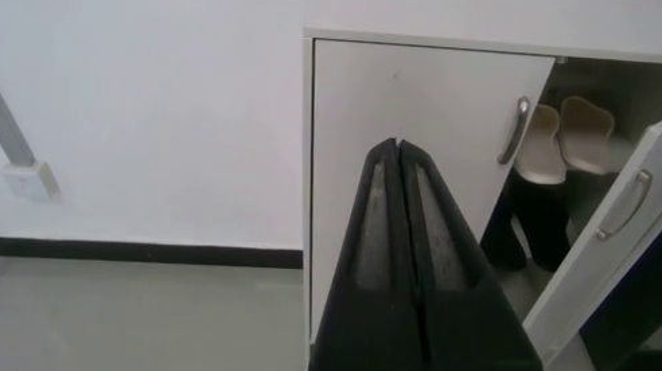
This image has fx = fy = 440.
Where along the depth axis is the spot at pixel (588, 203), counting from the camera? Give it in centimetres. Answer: about 84.2 centimetres
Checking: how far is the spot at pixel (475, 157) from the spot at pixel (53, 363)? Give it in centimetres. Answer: about 106.8 centimetres
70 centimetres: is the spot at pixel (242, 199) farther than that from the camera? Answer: yes
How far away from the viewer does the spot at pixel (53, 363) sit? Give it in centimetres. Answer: about 106.8 centimetres
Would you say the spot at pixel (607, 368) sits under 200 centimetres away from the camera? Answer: yes
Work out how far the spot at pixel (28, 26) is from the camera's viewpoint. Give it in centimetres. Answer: about 80.1 centimetres
